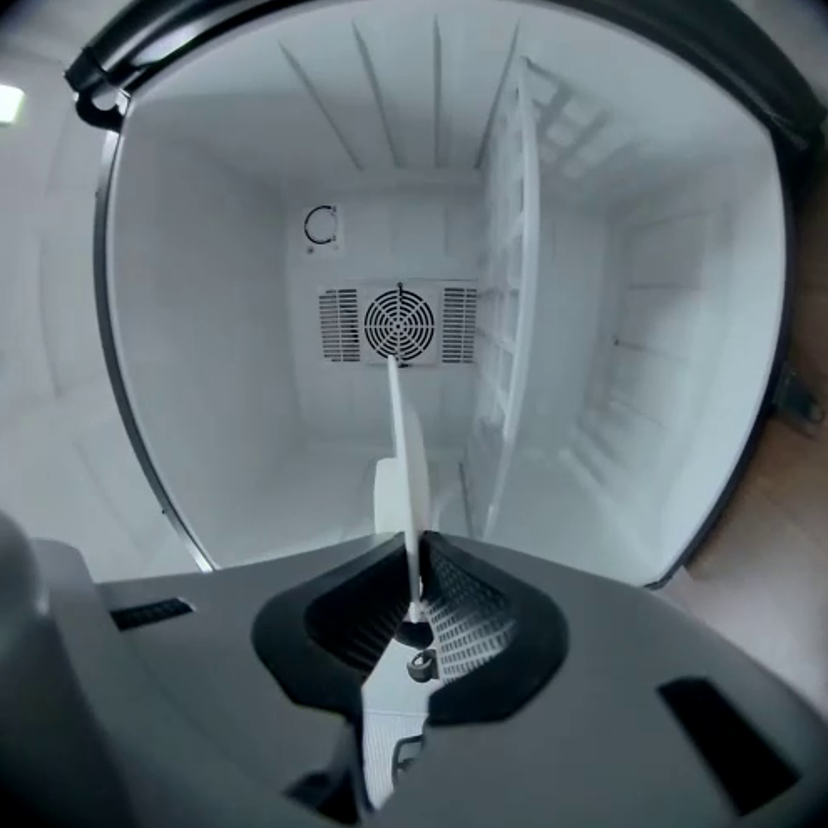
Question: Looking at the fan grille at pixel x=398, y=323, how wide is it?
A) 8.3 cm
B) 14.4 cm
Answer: A

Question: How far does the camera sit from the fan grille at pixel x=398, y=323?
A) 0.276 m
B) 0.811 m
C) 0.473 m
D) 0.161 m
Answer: A

